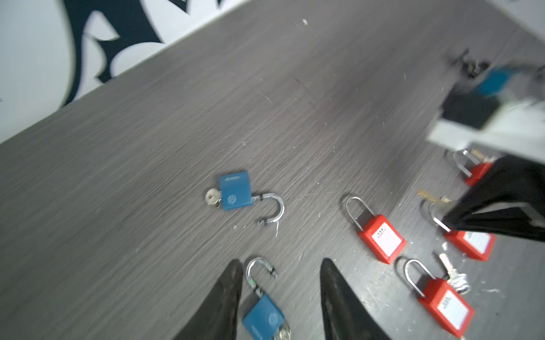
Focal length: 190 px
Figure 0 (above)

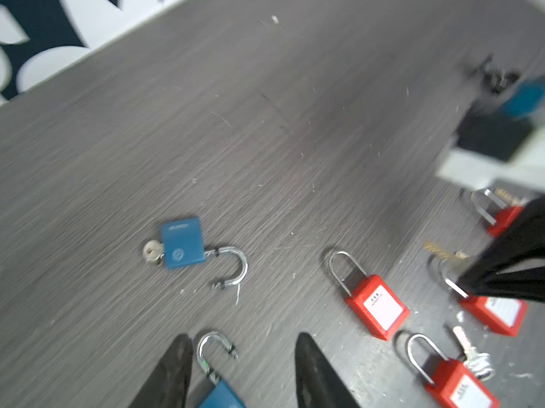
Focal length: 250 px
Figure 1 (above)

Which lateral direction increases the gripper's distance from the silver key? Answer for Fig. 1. left
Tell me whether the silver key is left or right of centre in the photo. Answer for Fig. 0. right
